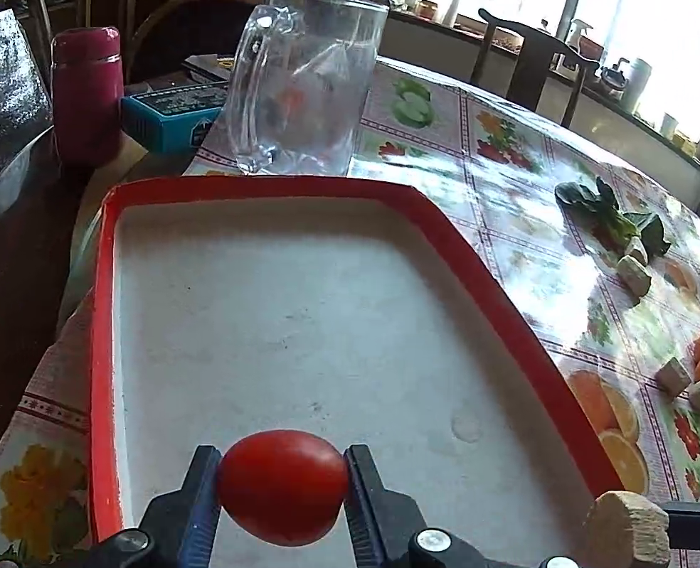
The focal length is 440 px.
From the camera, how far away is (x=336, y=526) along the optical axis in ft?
0.476

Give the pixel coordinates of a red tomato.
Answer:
(282, 486)

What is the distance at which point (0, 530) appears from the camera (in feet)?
0.343

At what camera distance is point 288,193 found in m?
0.279

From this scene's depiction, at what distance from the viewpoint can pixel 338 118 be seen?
0.291 metres

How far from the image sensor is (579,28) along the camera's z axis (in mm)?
1346

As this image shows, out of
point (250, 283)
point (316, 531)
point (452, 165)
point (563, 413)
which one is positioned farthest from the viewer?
point (452, 165)

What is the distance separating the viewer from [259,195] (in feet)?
0.890

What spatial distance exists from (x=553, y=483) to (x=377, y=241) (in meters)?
0.184

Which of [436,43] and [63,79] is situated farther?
[436,43]

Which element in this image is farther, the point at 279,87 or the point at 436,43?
the point at 436,43

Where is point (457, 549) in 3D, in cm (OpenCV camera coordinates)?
(2.3, 5.1, 7.3)

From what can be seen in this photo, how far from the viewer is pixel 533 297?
0.303m

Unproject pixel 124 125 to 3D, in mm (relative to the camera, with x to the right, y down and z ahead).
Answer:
(-197, -153, 345)

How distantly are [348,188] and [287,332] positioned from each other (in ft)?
0.407

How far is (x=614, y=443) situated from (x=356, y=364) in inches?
6.64

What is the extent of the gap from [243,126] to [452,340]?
0.171 m

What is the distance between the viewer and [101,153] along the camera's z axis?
1.152 feet

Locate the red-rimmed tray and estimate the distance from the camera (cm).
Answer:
(246, 185), 26.4 cm
